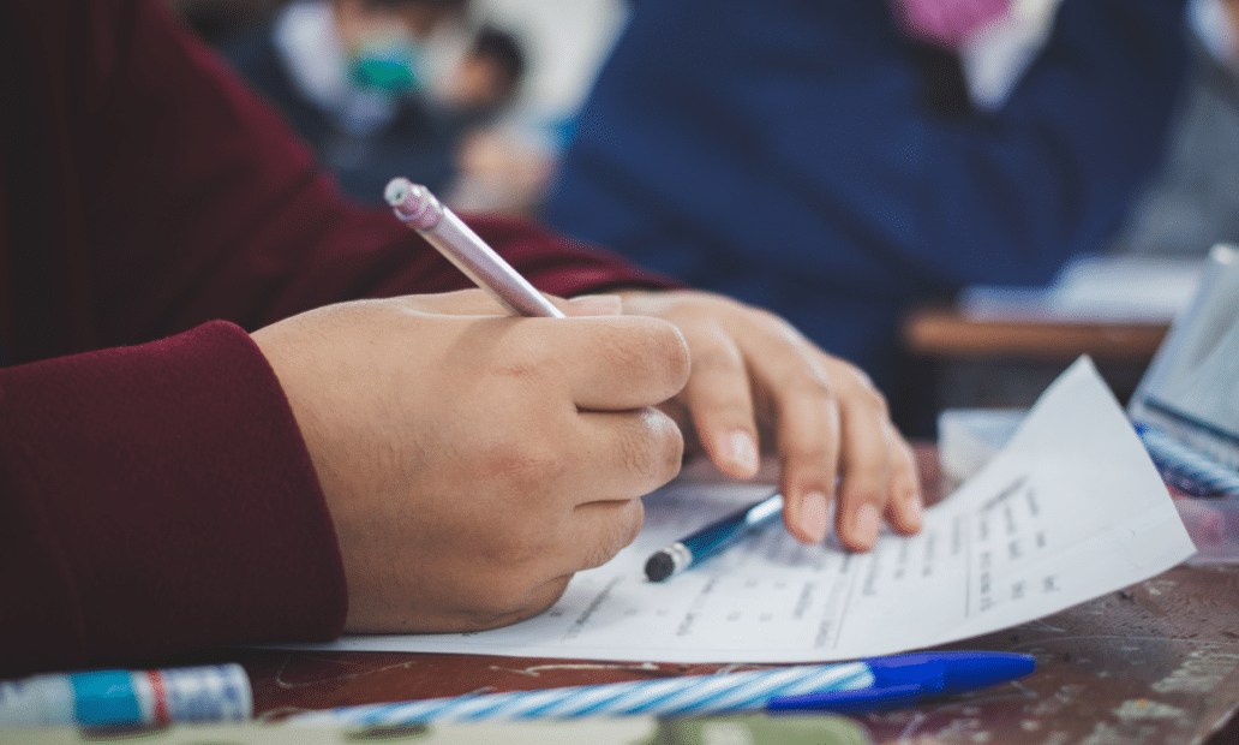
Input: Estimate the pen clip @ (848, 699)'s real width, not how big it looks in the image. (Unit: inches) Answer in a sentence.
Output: The physical width of the pen clip @ (848, 699) comes out to 0.2 in.
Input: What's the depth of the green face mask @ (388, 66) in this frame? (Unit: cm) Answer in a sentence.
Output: In this image, the depth of the green face mask @ (388, 66) is roughly 200.3 cm.
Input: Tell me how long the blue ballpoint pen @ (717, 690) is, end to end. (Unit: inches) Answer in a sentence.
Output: The physical length of the blue ballpoint pen @ (717, 690) comes to roughly 5.8 in.
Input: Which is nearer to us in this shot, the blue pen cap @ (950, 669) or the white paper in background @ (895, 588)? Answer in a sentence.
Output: Of the blue pen cap @ (950, 669) and the white paper in background @ (895, 588), the camera is closer to the blue pen cap.
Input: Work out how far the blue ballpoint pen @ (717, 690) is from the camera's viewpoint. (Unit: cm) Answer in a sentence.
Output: The range from the camera to the blue ballpoint pen @ (717, 690) is 27.5 cm.
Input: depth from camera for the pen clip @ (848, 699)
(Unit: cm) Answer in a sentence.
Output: The range from the camera to the pen clip @ (848, 699) is 28.1 cm.
